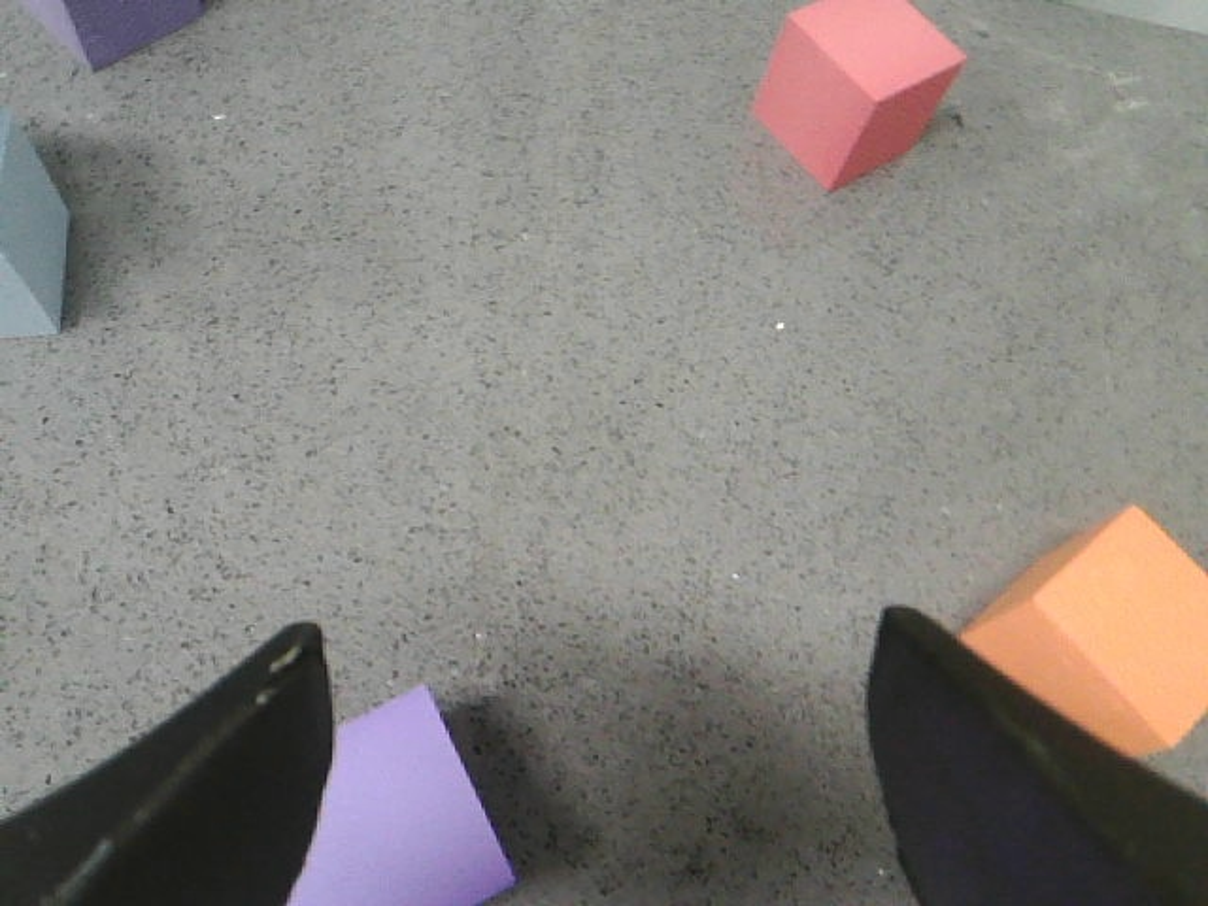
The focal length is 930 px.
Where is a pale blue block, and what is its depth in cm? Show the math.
Location: (34, 216)
Edge pixels: (34, 151), (34, 335)
Span in the image = 335 - 151 = 184 px
Real span ≈ 6.9 cm
Depth = focal length × real span / span in the image = 930 × 6.9 / 184 = 34.9 cm
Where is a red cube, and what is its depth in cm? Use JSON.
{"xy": [861, 70], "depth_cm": 41.4}
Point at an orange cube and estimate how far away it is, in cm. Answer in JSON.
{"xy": [1101, 631], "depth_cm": 30.5}
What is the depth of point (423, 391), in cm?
37.8
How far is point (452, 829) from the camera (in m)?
0.252
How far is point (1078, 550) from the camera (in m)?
0.325
